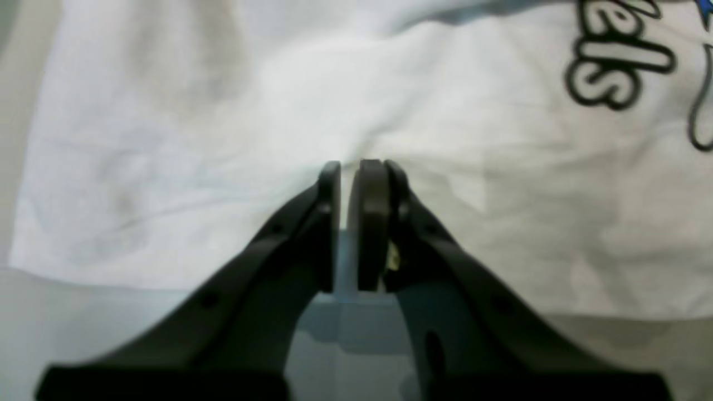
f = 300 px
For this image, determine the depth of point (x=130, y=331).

13.8 centimeters.

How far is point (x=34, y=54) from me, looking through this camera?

13.1 centimeters.

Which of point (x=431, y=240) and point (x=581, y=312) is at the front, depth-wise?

Point (x=431, y=240).

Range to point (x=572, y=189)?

13.3 centimeters.

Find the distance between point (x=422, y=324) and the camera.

8.8 centimeters.

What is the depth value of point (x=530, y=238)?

13.4 centimeters.

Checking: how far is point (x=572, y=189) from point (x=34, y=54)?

24.6 centimeters.

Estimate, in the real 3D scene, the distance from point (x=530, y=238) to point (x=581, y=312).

4.0 centimeters.

